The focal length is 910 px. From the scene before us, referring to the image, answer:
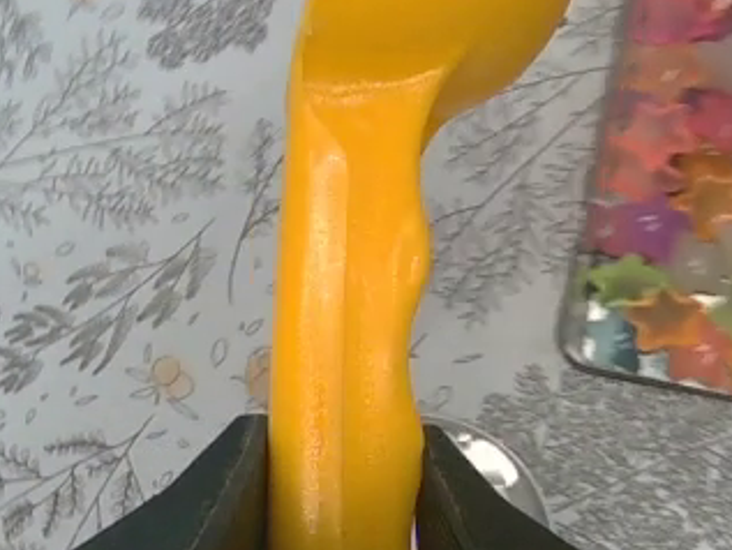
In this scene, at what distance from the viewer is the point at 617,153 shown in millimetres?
275

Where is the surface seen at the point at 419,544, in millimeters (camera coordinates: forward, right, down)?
(126, 7, 38)

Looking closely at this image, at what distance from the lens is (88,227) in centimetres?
33.2

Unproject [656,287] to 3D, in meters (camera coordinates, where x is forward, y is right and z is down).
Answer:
(0.269, 0.086, 0.004)

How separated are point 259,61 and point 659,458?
0.188 meters

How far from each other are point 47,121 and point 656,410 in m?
0.240

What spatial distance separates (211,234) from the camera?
0.319 meters

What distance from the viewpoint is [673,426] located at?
272 mm

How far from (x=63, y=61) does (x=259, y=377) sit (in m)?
0.144

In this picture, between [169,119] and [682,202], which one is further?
[169,119]

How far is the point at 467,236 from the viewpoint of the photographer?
29.5 centimetres

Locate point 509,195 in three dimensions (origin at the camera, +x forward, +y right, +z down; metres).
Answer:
(0.293, 0.046, -0.025)

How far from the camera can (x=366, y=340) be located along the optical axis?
0.422ft

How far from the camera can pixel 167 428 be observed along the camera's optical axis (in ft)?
1.029

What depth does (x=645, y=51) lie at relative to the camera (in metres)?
0.277

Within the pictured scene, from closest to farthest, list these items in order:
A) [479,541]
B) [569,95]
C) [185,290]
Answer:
[479,541] → [569,95] → [185,290]

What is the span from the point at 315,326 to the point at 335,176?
2.3 cm

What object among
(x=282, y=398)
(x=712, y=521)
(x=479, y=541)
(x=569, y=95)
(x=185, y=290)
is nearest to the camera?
(x=479, y=541)

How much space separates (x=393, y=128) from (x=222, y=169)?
0.634 feet

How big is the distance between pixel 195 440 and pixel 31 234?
10.2 centimetres

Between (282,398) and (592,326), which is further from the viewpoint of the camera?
(592,326)

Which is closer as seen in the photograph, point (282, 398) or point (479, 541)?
point (479, 541)

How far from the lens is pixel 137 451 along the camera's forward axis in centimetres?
31.6
